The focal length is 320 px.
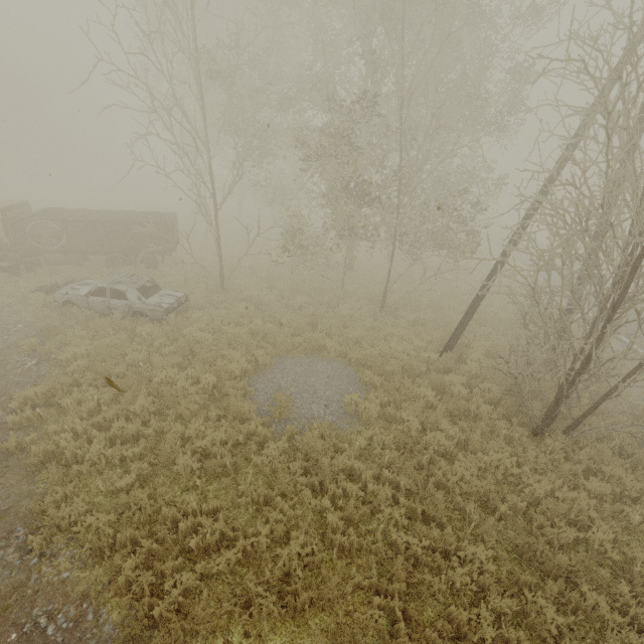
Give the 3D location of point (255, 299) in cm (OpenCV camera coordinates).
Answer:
(-278, -94, 1339)

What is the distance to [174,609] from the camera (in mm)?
4543

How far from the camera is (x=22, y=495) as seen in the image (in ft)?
19.0

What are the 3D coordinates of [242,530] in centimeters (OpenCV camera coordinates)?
(-138, 361, 557)

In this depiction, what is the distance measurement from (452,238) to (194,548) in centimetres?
1385

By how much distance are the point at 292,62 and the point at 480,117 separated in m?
9.10

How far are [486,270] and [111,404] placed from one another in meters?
20.3

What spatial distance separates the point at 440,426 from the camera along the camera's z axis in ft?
25.4

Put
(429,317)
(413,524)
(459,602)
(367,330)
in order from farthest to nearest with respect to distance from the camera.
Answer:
1. (429,317)
2. (367,330)
3. (413,524)
4. (459,602)

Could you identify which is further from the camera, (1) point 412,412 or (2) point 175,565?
(1) point 412,412

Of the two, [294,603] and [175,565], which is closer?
[294,603]

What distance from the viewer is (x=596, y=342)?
630 cm

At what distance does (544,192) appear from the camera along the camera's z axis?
28.0 ft

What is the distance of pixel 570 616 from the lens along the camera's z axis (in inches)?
183

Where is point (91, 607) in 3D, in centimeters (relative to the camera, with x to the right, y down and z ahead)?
(-322, 397, 448)

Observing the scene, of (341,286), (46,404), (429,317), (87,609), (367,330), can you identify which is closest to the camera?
(87,609)

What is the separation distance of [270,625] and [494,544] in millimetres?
3861

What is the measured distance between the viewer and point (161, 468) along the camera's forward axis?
6512 mm

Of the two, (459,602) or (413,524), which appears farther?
(413,524)

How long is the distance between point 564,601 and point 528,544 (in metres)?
1.02

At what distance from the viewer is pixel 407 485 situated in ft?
20.7
